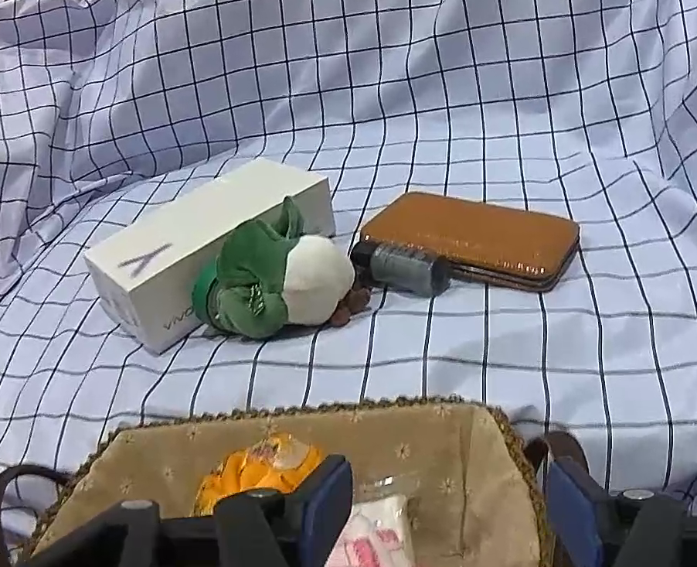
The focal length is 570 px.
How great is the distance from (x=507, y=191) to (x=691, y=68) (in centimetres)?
20.0

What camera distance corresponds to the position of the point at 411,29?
1.825 feet

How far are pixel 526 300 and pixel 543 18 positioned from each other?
0.319m

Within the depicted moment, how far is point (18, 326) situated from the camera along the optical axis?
442mm

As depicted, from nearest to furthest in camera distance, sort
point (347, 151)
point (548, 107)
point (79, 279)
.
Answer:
point (79, 279)
point (548, 107)
point (347, 151)

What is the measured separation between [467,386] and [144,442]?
0.192 m

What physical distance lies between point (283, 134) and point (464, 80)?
0.208 metres

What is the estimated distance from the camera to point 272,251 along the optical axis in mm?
345

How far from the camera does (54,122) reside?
22.93 inches

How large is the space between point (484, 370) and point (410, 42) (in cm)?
38.6

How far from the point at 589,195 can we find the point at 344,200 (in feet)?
0.707

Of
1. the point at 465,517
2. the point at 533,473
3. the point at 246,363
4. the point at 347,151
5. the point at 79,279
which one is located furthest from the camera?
the point at 347,151

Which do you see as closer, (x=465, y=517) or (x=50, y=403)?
(x=465, y=517)

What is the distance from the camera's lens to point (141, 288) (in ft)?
1.177

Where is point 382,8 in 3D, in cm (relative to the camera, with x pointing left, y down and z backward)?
(-2.6, -28.7, -55.3)

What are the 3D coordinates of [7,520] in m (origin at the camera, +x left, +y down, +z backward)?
(0.253, 0.159, -0.334)

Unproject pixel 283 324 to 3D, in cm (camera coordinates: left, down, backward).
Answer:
(4.0, 2.5, -35.2)

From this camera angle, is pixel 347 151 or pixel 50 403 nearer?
pixel 50 403

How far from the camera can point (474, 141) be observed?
56.0 centimetres

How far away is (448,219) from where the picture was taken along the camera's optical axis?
1.385ft

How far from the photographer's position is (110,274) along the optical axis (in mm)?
374

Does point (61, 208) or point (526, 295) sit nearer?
point (526, 295)

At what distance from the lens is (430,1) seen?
0.540 meters
